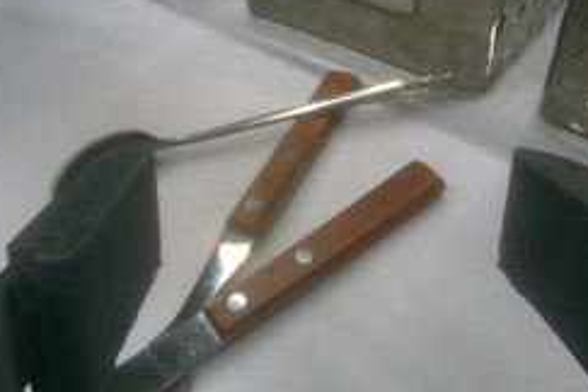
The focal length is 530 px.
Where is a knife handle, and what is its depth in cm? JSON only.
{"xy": [390, 204], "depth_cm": 19.0}
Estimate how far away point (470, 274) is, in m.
0.179
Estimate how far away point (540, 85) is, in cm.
23.7
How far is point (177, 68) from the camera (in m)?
0.286
